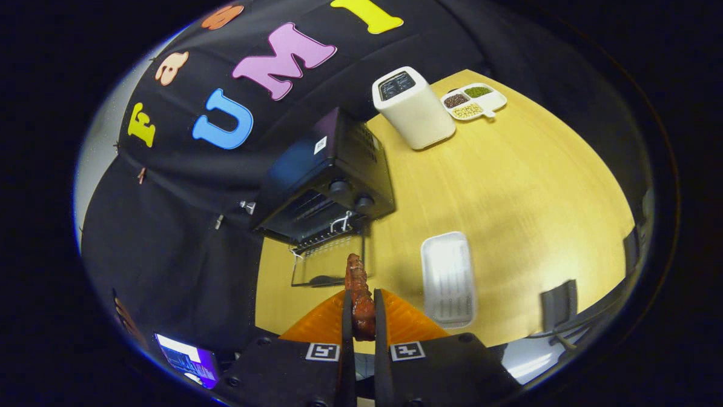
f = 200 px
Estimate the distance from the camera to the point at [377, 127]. 59.1 cm
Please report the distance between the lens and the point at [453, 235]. 28.6 cm
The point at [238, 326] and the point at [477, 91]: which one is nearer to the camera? the point at [477, 91]
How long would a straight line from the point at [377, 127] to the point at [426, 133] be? 26.1 cm
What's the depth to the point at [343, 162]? 29.8 cm
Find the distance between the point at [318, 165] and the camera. 30.5 cm
